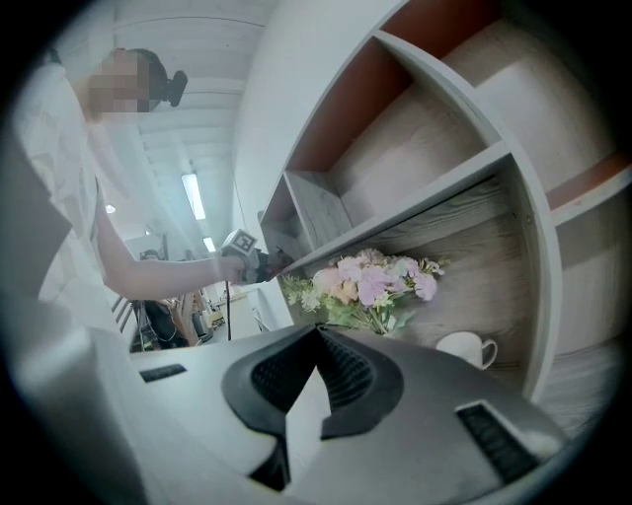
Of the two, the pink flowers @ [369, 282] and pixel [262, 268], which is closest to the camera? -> the pink flowers @ [369, 282]
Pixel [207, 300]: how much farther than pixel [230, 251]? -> 295.1 centimeters
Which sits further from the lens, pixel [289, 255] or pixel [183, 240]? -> pixel [183, 240]
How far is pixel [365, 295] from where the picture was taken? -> 21.5 centimeters
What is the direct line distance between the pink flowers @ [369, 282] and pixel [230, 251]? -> 35.9 centimeters
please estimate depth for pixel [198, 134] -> 124.2 centimeters
